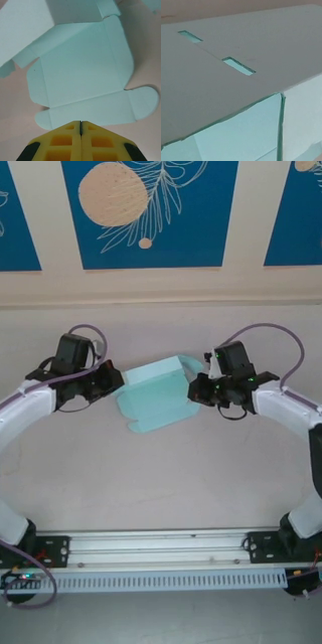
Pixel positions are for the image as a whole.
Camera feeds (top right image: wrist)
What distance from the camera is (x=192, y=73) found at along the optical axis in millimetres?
120

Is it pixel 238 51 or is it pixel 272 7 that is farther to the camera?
pixel 272 7

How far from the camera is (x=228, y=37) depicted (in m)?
0.162

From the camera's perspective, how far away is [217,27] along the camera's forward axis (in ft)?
0.596

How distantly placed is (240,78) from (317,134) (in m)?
0.051

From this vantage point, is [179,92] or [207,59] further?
[207,59]

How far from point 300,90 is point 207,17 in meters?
0.131

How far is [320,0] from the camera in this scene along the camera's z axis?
29.5 centimetres

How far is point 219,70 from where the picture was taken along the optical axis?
121 mm

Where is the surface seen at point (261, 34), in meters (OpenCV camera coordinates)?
(0.014, -0.031, 0.169)

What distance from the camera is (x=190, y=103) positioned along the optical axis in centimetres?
9.9

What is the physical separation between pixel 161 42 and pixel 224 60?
45 mm

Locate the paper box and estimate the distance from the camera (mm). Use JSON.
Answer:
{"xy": [264, 64], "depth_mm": 128}

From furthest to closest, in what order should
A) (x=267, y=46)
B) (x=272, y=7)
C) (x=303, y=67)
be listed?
1. (x=272, y=7)
2. (x=267, y=46)
3. (x=303, y=67)

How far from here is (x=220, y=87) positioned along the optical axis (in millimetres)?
108

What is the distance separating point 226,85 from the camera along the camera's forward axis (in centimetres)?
11.0

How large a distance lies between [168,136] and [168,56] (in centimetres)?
6.1

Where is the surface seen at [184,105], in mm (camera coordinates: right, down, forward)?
(-21, 10, 98)
